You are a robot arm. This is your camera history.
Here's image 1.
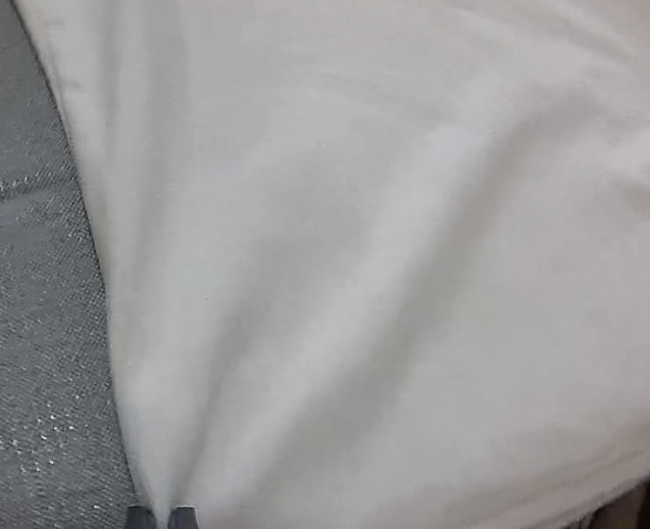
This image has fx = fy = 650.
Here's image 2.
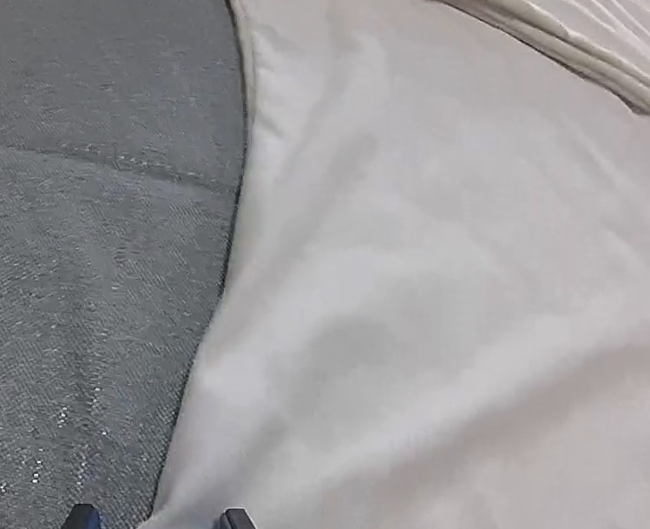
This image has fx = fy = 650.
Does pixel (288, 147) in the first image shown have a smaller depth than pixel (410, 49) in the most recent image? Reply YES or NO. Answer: YES
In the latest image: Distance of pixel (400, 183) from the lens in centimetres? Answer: 25.8
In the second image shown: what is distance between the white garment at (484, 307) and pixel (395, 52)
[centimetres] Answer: 13.6
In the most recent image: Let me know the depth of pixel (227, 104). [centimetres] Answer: 24.6
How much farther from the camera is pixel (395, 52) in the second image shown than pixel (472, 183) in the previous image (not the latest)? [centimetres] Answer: 7.3
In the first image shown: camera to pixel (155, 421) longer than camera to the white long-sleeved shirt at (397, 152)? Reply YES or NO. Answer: NO
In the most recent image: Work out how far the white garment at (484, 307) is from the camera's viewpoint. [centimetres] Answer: 24.0
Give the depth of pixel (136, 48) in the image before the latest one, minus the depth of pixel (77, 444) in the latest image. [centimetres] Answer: 5.4
